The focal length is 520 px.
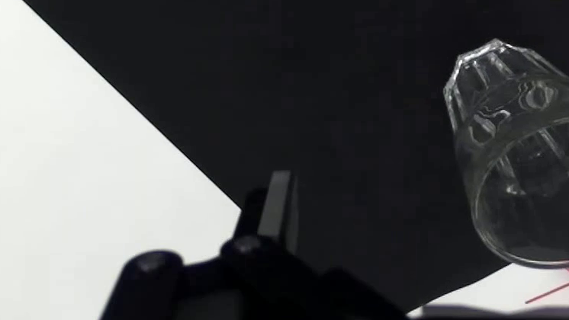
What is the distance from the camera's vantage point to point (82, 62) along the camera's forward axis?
332mm

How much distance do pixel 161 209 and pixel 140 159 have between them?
0.043 meters

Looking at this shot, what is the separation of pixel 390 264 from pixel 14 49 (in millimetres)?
291

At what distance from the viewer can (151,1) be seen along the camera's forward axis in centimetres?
30.6

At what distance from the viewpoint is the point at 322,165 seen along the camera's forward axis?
35.4 cm

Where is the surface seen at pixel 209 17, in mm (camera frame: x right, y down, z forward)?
(-43, -84, 307)

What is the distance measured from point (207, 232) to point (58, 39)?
0.538 feet

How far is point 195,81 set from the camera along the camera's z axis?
0.330 meters

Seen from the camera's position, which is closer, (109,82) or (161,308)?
(161,308)

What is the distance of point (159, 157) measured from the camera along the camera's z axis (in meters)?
0.364

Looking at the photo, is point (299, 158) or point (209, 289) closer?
point (209, 289)

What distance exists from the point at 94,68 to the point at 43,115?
53 mm

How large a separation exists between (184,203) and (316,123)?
115mm

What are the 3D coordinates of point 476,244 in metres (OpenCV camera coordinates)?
(0.141, 0.062, 0.377)

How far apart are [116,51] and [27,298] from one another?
0.236 metres

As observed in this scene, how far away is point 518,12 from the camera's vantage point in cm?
28.6

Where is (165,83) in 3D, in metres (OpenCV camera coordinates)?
(-0.073, -0.048, 0.332)

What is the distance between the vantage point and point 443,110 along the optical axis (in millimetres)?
323

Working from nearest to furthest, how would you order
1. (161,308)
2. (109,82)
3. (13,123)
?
1. (161,308)
2. (109,82)
3. (13,123)

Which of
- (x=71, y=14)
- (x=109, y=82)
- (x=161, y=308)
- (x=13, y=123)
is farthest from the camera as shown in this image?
(x=13, y=123)

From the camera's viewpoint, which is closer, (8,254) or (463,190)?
(463,190)

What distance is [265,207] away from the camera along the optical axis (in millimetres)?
137

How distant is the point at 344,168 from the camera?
0.353 meters
